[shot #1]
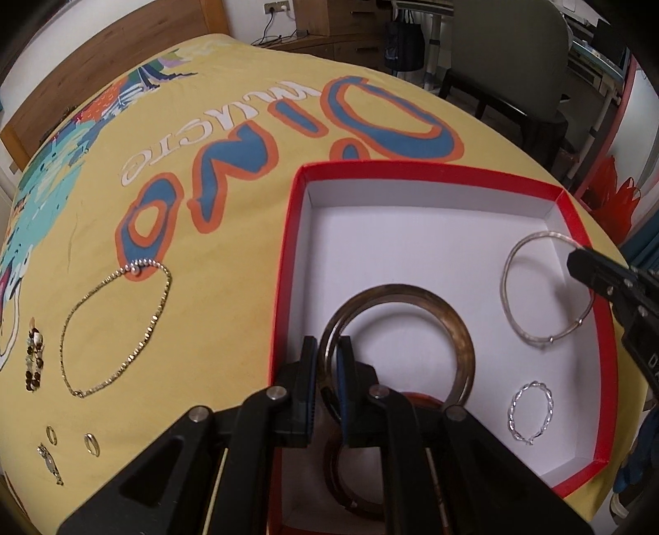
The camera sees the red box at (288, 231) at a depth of 12.4 centimetres.
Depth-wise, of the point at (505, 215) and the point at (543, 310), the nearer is the point at (543, 310).
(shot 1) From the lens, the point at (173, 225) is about 17.7 centimetres away.
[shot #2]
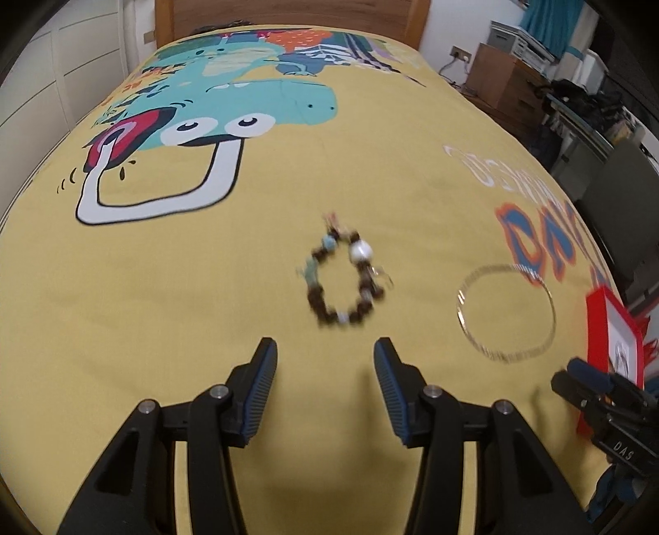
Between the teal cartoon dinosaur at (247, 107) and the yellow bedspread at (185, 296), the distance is 31.5 centimetres.
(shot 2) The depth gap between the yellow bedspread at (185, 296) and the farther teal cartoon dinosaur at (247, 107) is 15.4 centimetres.
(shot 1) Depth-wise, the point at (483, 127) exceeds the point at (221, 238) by 7.3 centimetres.
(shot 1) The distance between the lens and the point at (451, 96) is 125.9 centimetres.
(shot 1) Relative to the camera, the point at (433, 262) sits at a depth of 14.7 centimetres.
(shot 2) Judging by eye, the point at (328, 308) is 16.5 centimetres from the camera.
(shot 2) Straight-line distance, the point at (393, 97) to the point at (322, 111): 22.2 centimetres.
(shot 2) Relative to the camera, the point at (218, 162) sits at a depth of 22.9 centimetres.
